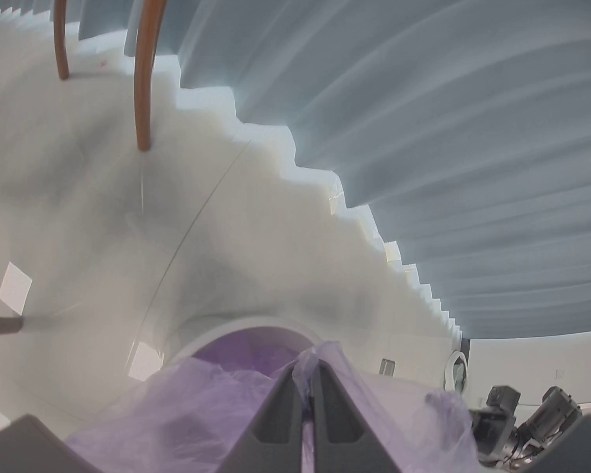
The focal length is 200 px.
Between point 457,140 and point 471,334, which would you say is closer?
point 457,140

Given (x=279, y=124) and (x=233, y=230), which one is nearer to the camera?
(x=233, y=230)

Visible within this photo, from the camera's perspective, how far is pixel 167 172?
373 millimetres

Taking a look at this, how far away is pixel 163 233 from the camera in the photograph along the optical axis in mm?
347

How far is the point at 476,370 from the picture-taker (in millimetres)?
1137

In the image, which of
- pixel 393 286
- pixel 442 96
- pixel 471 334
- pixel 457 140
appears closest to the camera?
pixel 442 96

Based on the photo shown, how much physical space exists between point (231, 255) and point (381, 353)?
2.117 feet

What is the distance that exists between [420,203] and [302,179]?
1.237ft

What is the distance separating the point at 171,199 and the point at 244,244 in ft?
0.583

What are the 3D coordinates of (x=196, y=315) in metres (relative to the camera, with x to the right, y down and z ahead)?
(-0.191, 0.146, 0.349)

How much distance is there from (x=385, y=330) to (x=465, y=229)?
46.7cm

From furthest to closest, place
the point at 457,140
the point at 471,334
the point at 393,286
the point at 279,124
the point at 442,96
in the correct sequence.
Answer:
the point at 471,334 → the point at 393,286 → the point at 279,124 → the point at 457,140 → the point at 442,96

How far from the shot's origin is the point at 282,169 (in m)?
0.559

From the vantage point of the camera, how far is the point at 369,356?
603mm

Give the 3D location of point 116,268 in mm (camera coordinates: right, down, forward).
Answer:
(-315, 47, 284)

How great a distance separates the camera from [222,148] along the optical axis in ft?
1.511

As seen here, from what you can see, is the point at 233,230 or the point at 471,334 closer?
the point at 233,230

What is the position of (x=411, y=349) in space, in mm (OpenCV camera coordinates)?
(559, 533, 790)

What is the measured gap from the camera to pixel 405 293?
830mm

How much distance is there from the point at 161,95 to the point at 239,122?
21.4 centimetres

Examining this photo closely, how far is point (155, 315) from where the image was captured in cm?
30.5

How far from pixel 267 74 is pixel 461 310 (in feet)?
4.708

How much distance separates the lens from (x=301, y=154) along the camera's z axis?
524 mm
